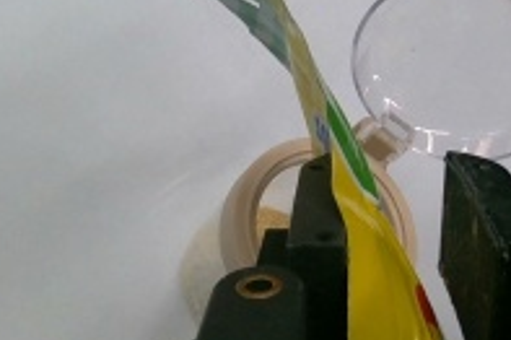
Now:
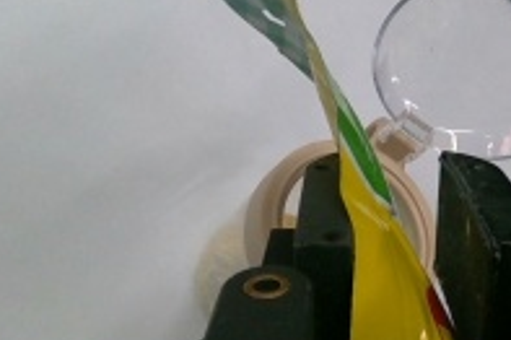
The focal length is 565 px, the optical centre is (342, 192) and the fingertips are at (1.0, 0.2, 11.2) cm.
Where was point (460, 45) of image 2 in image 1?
[440, 45]
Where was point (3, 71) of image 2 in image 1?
[2, 62]
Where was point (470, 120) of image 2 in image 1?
[449, 121]
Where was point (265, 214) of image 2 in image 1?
[239, 210]
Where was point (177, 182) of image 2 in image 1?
[166, 176]
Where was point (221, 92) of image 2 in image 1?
[215, 87]
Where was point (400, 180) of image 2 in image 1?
[381, 180]
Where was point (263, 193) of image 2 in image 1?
[239, 189]
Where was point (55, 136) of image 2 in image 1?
[50, 126]
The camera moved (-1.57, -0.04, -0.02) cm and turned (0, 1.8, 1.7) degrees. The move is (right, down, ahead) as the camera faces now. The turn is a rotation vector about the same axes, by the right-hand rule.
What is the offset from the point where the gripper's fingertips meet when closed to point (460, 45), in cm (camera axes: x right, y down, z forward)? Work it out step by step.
Match in image 1: (440, 45)
Lens distortion: small
Without the rotation = (440, 45) rotated by (0, -1.8, -1.7) degrees = (417, 43)
Shift in x = 417 - 460 = -43 px
Pixels from centre = 417 - 342 = 75 px
Depth = (focal length · move right - pixels from centre · move ahead) / shift = (565 · (-1.57) - 75 · (-0.02)) / (-43) = (-887.05 - (-1.5)) / (-43) = -885.55 / (-43) = 20.6 cm
Right of the camera = (x - centre x) · depth / focal length = (460 - 342) · 20.6 / 565 = 4.3 cm
Down from the camera = (y - centre y) · depth / focal length = (45 - 192) · 20.6 / 565 = -5.4 cm
From the fingertips = (right, down, depth) - fingertips = (4.3, -5.4, 20.6) - (1.0, 0.2, 11.2) = (3.3, -5.6, 9.4) cm
If I closed now, would that point be between the fingertips? no
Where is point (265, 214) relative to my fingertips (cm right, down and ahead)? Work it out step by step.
Match in image 1: (239, 210)
Lens distortion: small
Without the rotation = (239, 210) rotated by (0, -1.8, -1.7) degrees = (221, 213)
Shift in x = 221 - 265 = -44 px
Pixels from centre = 221 - 342 = -121 px
Depth = (focal length · move right - pixels from centre · move ahead) / shift = (565 · (-1.57) - (-121) · (-0.02)) / (-44) = (-887.05 - 2.42) / (-44) = -889.47 / (-44) = 20.2 cm
Right of the camera = (x - centre x) · depth / focal length = (265 - 342) · 20.2 / 565 = -2.8 cm
Down from the camera = (y - centre y) · depth / focal length = (214 - 192) · 20.2 / 565 = 0.8 cm
From the fingertips = (right, down, depth) - fingertips = (-2.8, 0.8, 20.2) - (1.0, 0.2, 11.2) = (-3.8, 0.6, 9.0) cm
If I closed now, would that point be between the fingertips? no
